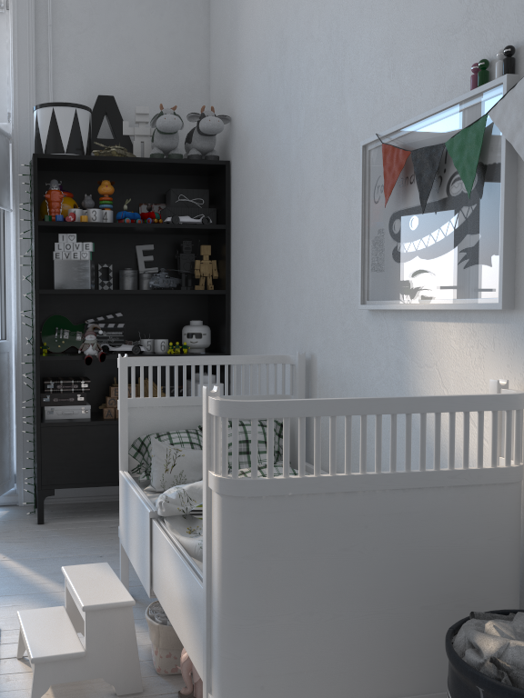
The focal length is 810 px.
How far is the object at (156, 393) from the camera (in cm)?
397.9
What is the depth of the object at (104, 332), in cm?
396.5
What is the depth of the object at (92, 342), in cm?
368.8
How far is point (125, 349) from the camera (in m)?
3.81
